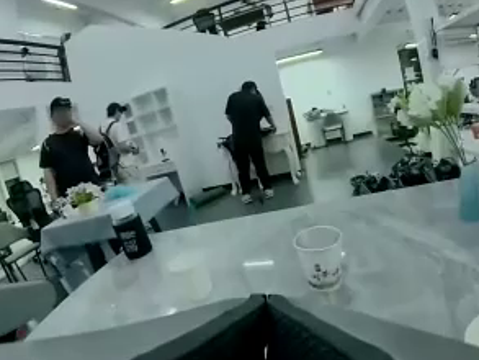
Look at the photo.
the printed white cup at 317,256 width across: 67mm.
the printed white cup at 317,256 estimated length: 96mm.
